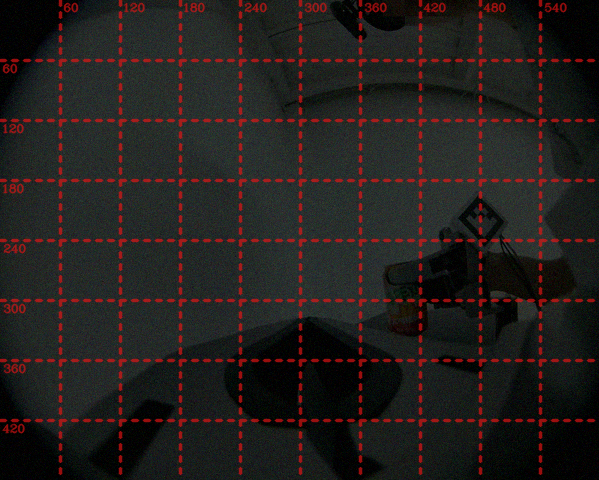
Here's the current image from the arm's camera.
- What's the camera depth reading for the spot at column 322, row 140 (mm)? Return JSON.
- {"estimate_mm": 908}
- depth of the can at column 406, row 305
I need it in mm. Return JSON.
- {"estimate_mm": 173}
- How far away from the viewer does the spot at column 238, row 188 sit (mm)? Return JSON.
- {"estimate_mm": 328}
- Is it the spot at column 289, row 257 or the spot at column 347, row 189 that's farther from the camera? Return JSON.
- {"estimate": "spot at column 347, row 189"}
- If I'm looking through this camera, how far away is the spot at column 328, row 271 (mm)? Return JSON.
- {"estimate_mm": 633}
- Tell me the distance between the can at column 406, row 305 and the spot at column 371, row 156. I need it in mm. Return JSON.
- {"estimate_mm": 902}
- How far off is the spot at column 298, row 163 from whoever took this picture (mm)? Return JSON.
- {"estimate_mm": 847}
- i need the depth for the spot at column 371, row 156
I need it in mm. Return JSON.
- {"estimate_mm": 774}
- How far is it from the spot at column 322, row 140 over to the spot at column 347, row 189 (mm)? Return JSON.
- {"estimate_mm": 470}
